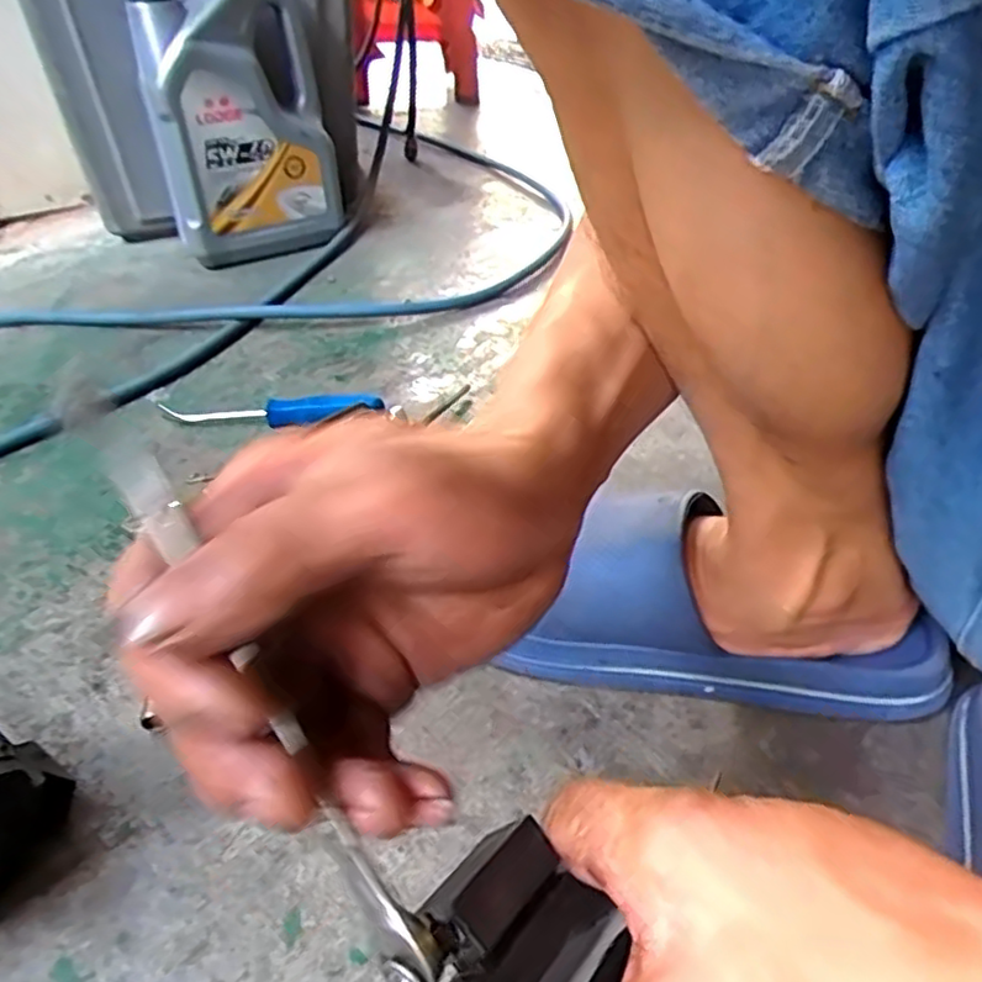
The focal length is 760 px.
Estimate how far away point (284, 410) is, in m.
0.656
